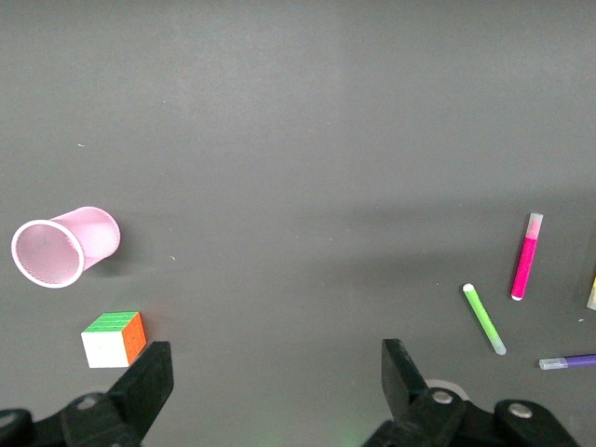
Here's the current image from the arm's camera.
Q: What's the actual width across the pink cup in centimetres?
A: 8.3 centimeters.
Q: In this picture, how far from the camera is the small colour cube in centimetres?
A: 51.6 centimeters.
